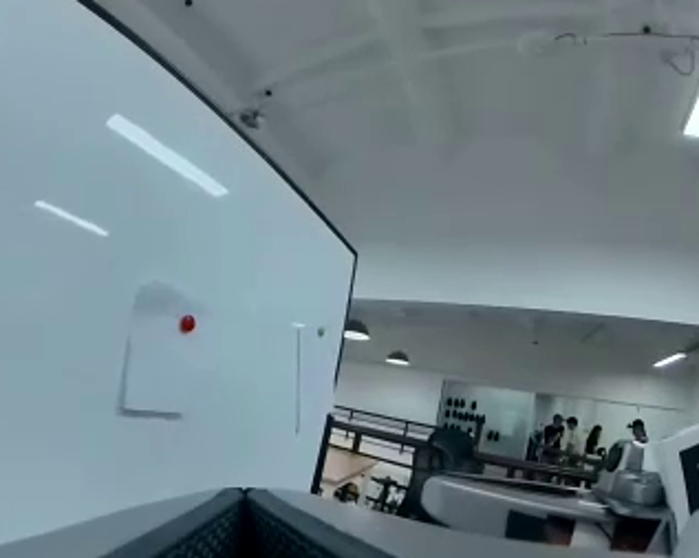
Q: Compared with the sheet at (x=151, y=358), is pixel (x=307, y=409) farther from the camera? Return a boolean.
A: true
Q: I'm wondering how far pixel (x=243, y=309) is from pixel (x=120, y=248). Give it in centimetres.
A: About 29.3 cm.
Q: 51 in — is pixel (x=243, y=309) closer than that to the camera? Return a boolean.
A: true
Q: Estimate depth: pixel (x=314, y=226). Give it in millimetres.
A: Pixel (x=314, y=226) sits about 922 mm away.
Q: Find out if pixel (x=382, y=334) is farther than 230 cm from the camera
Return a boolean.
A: true
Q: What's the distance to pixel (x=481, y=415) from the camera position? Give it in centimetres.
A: 561.6 cm or so.
